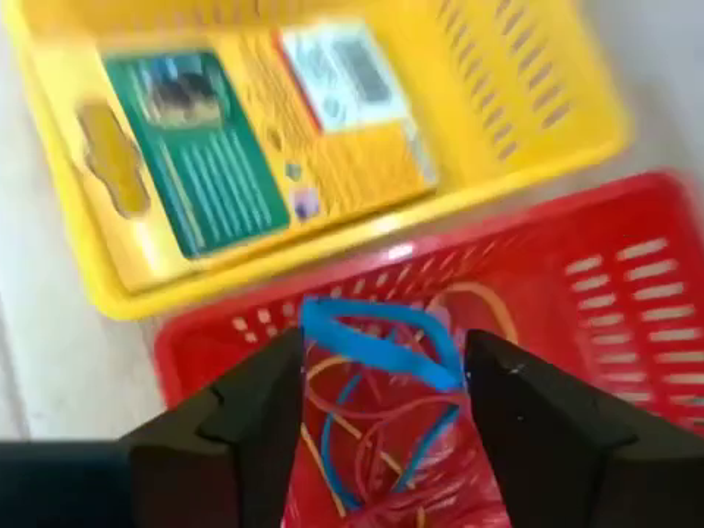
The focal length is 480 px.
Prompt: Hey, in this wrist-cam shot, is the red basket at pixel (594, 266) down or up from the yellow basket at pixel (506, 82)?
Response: down

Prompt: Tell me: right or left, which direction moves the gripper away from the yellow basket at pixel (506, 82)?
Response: left

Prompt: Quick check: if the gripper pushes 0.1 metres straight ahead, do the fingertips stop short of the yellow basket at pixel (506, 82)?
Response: no

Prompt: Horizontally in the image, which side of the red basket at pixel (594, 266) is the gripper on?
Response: left

